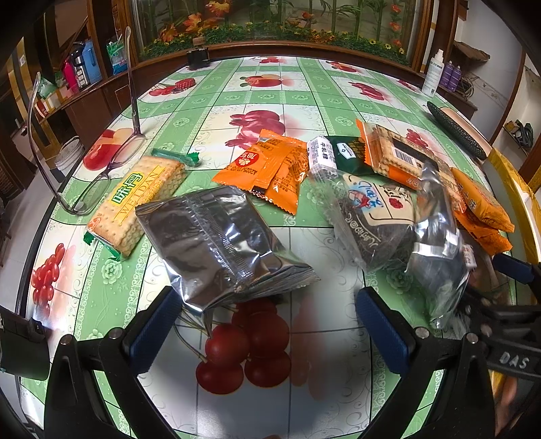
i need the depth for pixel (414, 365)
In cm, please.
4.5 centimetres
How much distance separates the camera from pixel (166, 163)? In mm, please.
151 millimetres
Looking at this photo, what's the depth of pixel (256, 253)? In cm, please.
10.4 centimetres
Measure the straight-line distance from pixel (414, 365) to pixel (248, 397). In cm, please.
8.2 centimetres
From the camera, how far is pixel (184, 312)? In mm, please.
107 millimetres
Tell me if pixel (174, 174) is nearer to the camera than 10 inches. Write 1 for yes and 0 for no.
1
